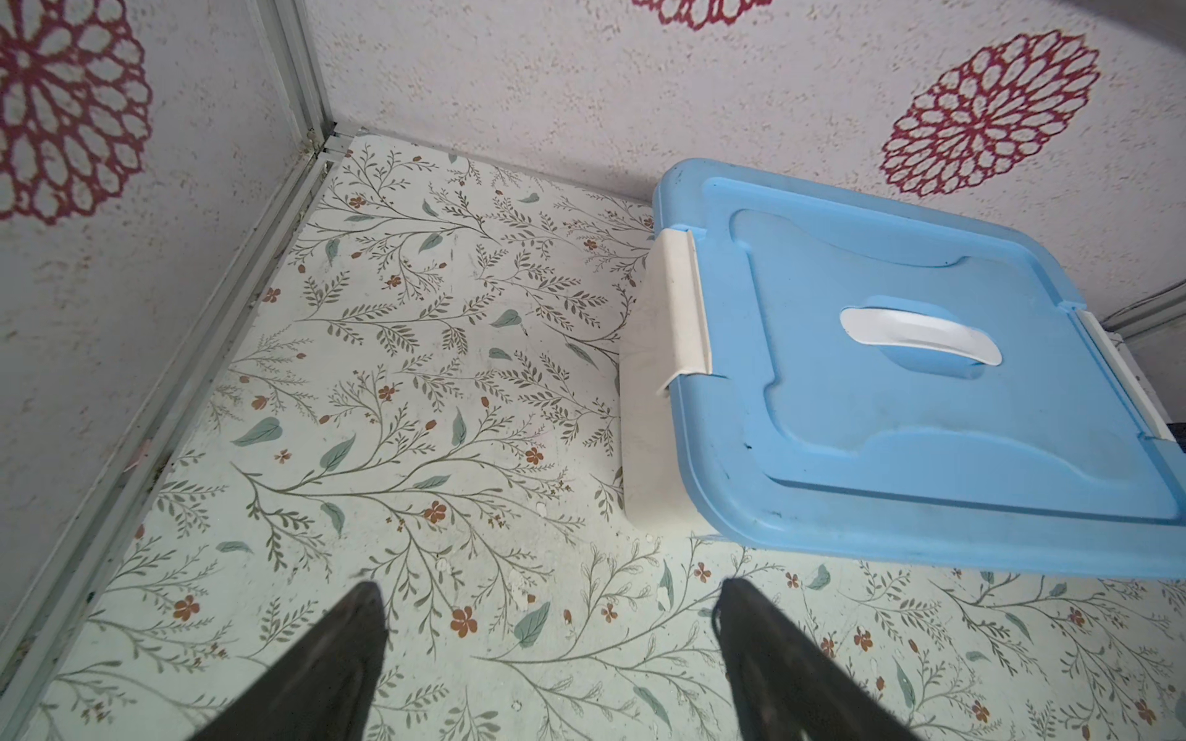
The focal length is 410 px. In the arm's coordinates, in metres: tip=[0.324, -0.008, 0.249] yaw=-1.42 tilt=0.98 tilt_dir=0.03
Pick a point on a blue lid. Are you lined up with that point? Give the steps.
Blue lid: at (854, 449)
Going straight down, the gripper lands at: (497, 612)
Error right in the picture: about 0.166 m
Error up in the picture: about 0.065 m
Picture right, in the arm's axes = (cos(yaw), sin(yaw)) = (cos(-1.42), sin(-1.42)) = (0.150, -0.989)
Picture up, in the arm's axes = (-sin(yaw), cos(yaw)) = (0.989, 0.150)
Move = error right * picture right + error up * picture up = 0.166 * (0.150, -0.989) + 0.065 * (0.989, 0.150) = (0.089, -0.154) m
Goal = tip + move = (0.324, -0.008) + (0.089, -0.154) = (0.413, -0.162) m
Distance to move = sqrt(0.089^2 + (-0.154)^2) = 0.178 m
Lined up (within 0.02 m)? 0.178 >= 0.02, so no
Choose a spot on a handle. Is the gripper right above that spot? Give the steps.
Handle: at (891, 328)
Going straight down, the gripper lands at: (497, 612)
Error right in the picture: about 0.220 m
Error up in the picture: about 0.137 m
Picture right, in the arm's axes = (cos(yaw), sin(yaw)) = (cos(-1.42), sin(-1.42)) = (0.150, -0.989)
Picture up, in the arm's axes = (-sin(yaw), cos(yaw)) = (0.989, 0.150)
Move = error right * picture right + error up * picture up = 0.220 * (0.150, -0.989) + 0.137 * (0.989, 0.150) = (0.168, -0.197) m
Goal = tip + move = (0.324, -0.008) + (0.168, -0.197) = (0.492, -0.205) m
Distance to move = sqrt(0.168^2 + (-0.197)^2) = 0.259 m
Lined up (within 0.02 m)? 0.259 >= 0.02, so no
